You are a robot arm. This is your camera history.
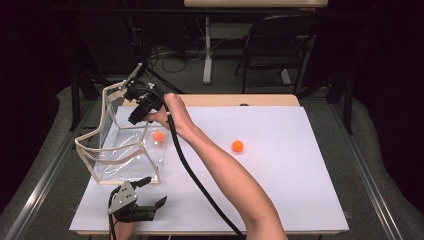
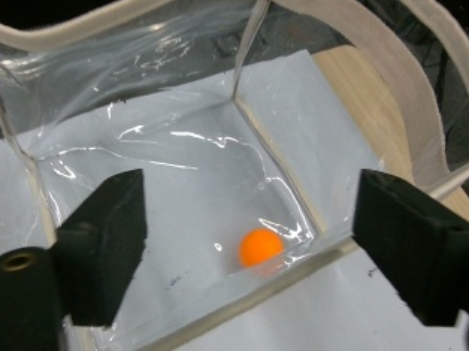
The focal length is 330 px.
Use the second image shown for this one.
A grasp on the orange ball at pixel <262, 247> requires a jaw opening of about 41 millimeters.
